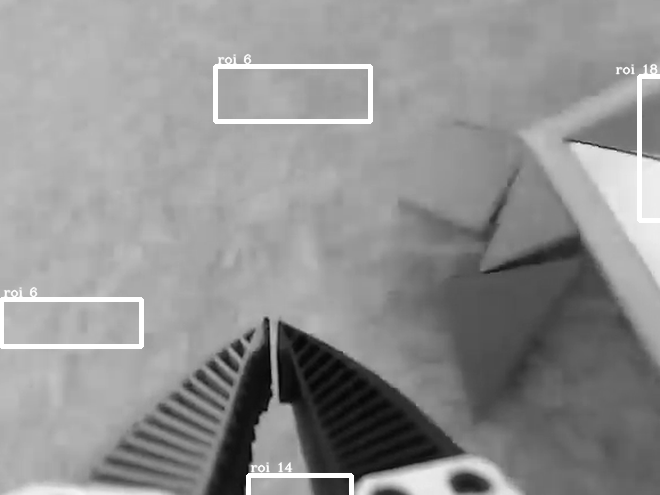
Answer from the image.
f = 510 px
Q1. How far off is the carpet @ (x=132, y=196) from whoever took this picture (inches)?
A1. 9.7

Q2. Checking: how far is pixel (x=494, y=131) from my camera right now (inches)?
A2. 7.7

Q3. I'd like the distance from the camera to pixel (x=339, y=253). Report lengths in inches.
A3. 8.0

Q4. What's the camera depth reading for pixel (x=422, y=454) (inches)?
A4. 3.2

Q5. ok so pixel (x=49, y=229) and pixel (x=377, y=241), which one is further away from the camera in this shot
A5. pixel (x=49, y=229)

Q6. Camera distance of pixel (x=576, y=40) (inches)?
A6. 7.6

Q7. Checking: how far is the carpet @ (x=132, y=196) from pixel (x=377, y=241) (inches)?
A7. 4.9

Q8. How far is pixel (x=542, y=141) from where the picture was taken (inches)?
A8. 7.1

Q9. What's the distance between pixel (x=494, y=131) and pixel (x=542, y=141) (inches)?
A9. 0.8

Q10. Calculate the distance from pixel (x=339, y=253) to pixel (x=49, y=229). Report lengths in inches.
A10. 6.1

